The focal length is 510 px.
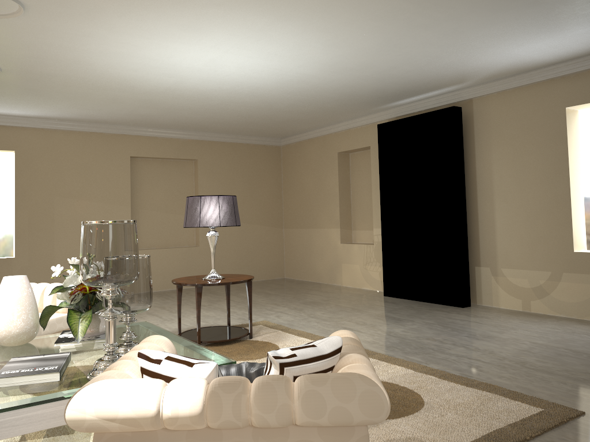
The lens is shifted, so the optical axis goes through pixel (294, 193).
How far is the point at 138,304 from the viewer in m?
2.45

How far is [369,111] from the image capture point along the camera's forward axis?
6661 mm

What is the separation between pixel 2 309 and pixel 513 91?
15.7 feet

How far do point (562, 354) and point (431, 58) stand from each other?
2596mm

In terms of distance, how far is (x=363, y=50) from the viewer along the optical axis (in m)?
4.24

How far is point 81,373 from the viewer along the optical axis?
528 cm

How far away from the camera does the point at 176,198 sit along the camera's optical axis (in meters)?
7.74

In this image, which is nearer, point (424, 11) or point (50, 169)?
point (424, 11)

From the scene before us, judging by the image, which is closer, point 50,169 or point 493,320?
point 493,320

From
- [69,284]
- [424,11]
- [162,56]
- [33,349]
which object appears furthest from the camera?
[33,349]

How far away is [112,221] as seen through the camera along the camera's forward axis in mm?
2202

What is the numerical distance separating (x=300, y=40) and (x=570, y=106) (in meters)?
2.63

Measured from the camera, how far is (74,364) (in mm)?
5333

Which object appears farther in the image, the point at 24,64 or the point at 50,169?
the point at 50,169

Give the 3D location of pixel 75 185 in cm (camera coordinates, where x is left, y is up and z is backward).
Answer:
(292, 12, -680)

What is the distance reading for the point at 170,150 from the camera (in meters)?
7.59

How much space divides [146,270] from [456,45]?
3087 mm

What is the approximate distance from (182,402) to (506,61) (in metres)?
4.37

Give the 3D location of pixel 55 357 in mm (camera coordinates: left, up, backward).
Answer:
(1146, -781, -2436)

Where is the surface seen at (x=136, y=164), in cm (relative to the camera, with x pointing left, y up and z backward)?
(230, 42, -743)

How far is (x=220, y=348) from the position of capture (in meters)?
3.89

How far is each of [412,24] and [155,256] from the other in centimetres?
512

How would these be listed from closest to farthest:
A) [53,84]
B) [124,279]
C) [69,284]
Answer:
1. [124,279]
2. [69,284]
3. [53,84]
